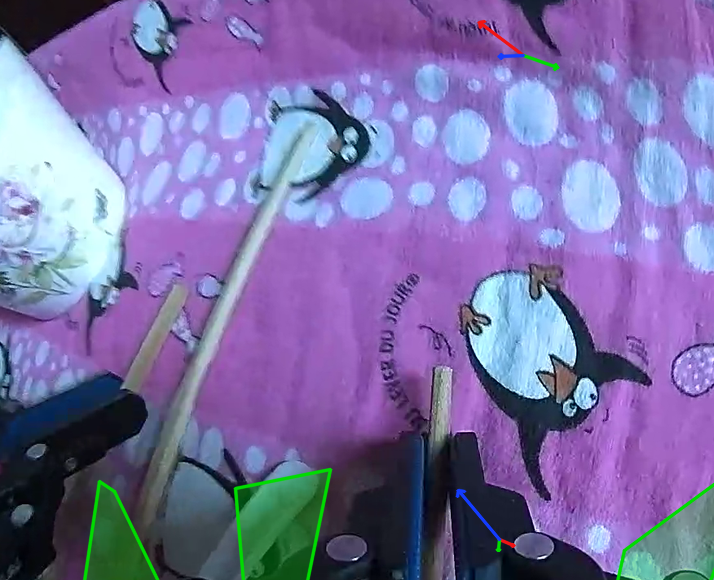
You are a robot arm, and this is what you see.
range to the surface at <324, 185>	179 mm
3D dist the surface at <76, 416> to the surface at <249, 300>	75 mm
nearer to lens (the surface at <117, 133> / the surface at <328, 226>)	the surface at <328, 226>
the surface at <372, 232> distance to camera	162 mm
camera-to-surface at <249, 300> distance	172 mm
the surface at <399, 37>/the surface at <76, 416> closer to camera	the surface at <76, 416>
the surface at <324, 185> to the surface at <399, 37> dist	64 mm
